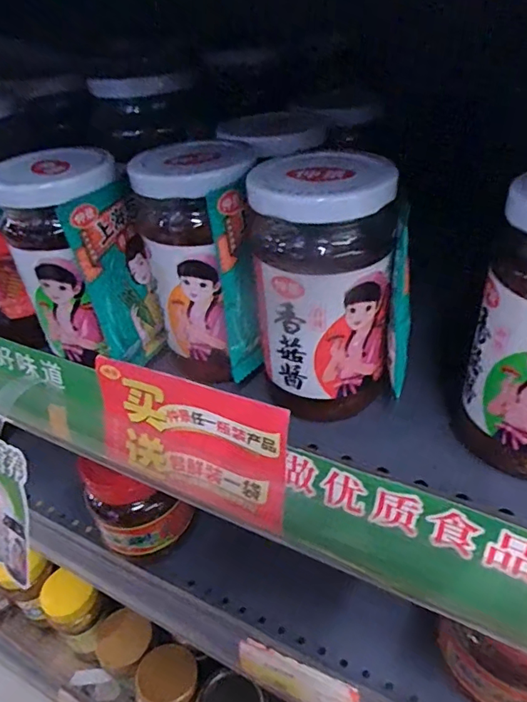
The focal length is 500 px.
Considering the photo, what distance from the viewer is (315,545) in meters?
0.231

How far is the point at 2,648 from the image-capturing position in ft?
2.652

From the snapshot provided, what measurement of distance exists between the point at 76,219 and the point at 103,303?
0.041 metres

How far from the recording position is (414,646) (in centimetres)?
35.6

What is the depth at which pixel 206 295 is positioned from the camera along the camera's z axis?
0.239m

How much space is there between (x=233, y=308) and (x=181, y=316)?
32 millimetres

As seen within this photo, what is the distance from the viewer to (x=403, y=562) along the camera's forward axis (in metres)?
0.208

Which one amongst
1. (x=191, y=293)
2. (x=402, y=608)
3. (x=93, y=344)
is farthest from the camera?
(x=402, y=608)

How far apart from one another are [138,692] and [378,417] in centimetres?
56.0

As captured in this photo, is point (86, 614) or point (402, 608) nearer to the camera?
point (402, 608)

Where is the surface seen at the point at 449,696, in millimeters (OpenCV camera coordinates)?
(125, 232, 335)

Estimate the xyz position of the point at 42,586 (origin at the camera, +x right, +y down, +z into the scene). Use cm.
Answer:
(-29.8, 31.9, 67.5)

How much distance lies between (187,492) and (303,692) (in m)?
0.216

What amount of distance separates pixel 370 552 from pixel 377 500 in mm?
27

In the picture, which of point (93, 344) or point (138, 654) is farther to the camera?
point (138, 654)

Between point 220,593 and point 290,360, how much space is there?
27.9 cm

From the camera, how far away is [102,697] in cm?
68.9

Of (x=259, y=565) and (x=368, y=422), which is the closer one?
(x=368, y=422)

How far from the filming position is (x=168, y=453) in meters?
0.256

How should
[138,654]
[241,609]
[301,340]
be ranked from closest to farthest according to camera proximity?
[301,340] < [241,609] < [138,654]

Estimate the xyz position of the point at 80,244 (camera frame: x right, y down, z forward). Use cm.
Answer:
(-8.2, -4.8, 22.4)

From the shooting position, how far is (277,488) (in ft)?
0.755

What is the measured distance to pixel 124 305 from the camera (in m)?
0.251
